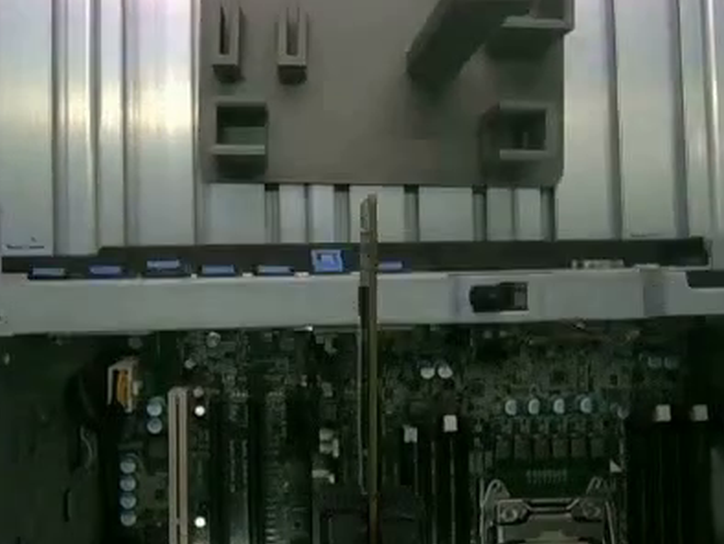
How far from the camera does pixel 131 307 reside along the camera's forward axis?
0.237m

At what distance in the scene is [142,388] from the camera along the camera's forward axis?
38.2cm

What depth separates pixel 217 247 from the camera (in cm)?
40.2

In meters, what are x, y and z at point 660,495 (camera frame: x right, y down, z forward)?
(0.163, 0.122, 0.411)

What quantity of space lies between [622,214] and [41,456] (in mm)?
331

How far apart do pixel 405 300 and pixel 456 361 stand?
16.4 cm

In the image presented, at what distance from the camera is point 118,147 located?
0.401 meters

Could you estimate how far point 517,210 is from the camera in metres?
0.424

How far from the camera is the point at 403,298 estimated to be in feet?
0.808

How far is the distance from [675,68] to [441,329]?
0.210 meters

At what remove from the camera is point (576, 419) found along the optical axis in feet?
1.339

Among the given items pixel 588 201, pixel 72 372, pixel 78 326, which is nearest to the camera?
pixel 78 326

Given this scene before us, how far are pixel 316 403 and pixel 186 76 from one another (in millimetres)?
197

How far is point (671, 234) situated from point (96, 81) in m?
0.342

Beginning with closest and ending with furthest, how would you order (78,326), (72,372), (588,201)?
(78,326)
(72,372)
(588,201)

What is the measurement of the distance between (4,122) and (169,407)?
186mm

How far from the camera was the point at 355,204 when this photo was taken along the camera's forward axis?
414 mm

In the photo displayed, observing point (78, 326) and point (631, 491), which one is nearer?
point (78, 326)

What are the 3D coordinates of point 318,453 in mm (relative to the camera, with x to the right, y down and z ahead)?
(-23, 96, 392)

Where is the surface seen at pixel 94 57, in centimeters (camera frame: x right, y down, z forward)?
(-15.2, -12.1, 40.0)

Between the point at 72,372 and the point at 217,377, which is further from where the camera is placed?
the point at 217,377

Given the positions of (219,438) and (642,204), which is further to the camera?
(642,204)

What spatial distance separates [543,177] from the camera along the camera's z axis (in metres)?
0.423
